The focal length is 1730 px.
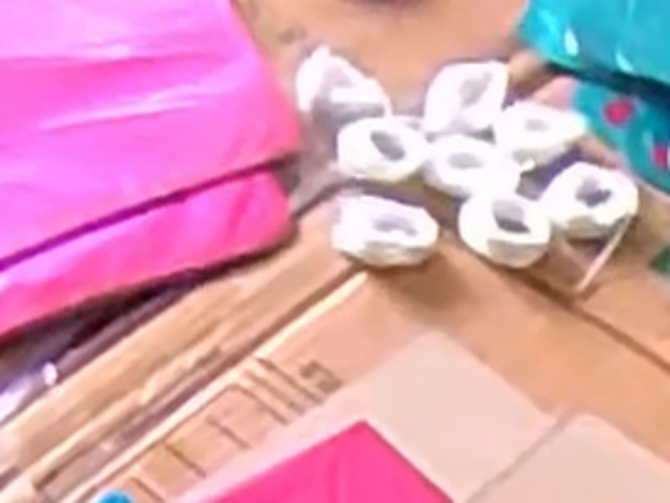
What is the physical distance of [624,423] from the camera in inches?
19.86

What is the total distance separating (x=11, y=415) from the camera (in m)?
0.485

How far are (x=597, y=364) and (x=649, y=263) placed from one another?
1.85 inches

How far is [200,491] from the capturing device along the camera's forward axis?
46.7cm

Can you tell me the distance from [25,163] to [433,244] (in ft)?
0.435

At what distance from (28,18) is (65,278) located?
12.8 centimetres

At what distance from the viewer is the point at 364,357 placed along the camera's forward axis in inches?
20.15

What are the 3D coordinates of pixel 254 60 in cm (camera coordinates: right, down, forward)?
(-2.8, -6.5, 59.5)

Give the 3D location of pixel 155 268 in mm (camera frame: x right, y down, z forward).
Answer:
(-55, 5, 533)

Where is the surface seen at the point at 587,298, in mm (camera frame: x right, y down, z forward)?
(78, 15, 541)

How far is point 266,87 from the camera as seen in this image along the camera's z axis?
23.14 inches

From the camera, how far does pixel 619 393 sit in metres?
0.514

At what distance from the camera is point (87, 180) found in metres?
0.552

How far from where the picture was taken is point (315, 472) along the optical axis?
0.467 meters

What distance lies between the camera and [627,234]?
0.558 metres
